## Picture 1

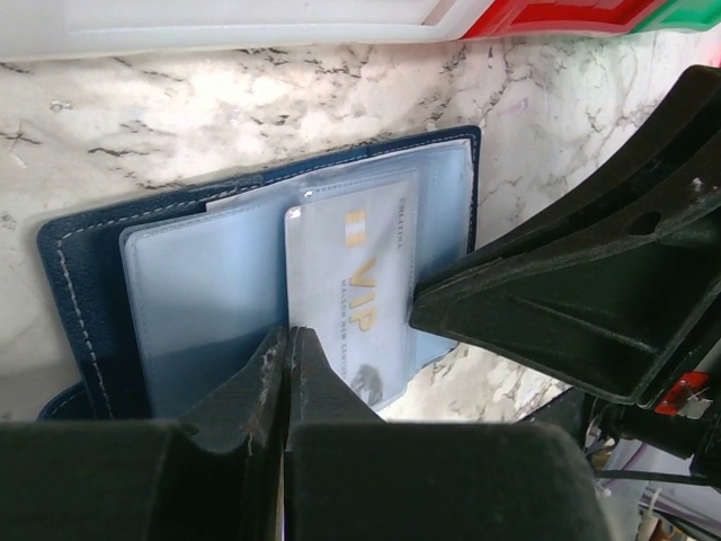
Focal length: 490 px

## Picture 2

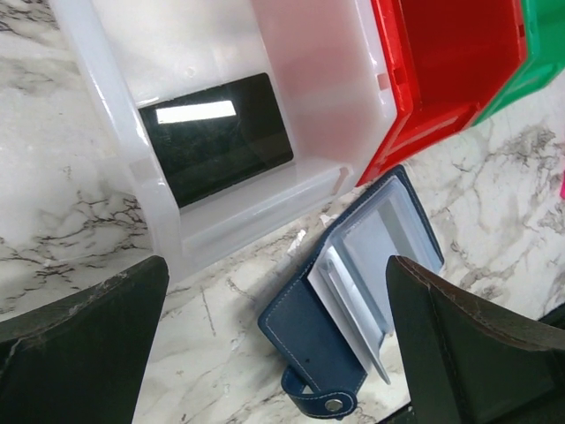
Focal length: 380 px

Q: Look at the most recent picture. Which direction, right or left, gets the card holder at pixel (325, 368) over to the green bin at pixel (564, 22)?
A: Right.
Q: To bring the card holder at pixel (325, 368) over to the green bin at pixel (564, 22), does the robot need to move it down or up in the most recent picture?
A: Up.
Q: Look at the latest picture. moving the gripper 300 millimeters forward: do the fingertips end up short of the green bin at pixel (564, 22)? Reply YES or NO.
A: NO.
